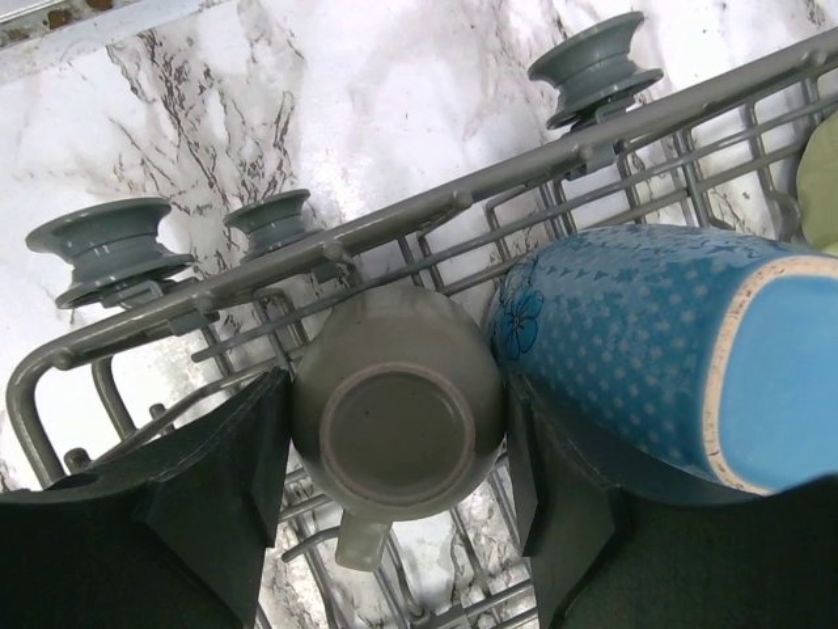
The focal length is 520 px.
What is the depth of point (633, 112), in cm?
11.4
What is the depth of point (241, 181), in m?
0.190
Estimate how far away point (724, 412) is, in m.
0.095
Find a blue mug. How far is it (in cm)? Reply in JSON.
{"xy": [616, 341], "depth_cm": 11.7}
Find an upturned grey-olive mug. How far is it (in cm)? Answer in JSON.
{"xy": [393, 393], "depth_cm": 12.3}
